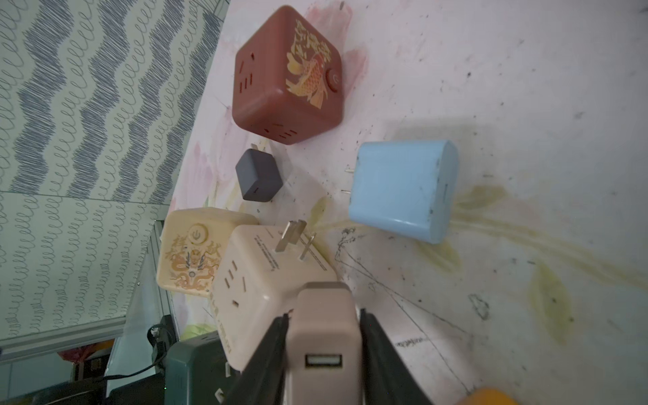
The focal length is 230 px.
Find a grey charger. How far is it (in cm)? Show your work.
Position in the image: (258, 179)
Edges: (238, 180), (278, 170)
Size in the image = √((278 − 238)² + (180 − 170)²) = 41 px
True size ≈ 3.6 cm
Distance from the camera = focal length × true size / size in the image = 230 × 3.6 / 41 = 20.2 cm
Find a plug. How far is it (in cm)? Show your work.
Position in the image: (324, 333)
Edges: (285, 346), (362, 346)
Size in the image = 362 − 285 = 77 px
True size ≈ 2.7 cm
Distance from the camera = focal length × true size / size in the image = 230 × 2.7 / 77 = 8.1 cm
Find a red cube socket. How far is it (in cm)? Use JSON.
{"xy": [287, 76], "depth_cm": 12.6}
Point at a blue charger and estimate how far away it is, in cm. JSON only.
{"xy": [403, 189], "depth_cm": 10.1}
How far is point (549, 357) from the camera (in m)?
0.084
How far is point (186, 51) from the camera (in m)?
0.374
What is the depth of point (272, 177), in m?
0.199
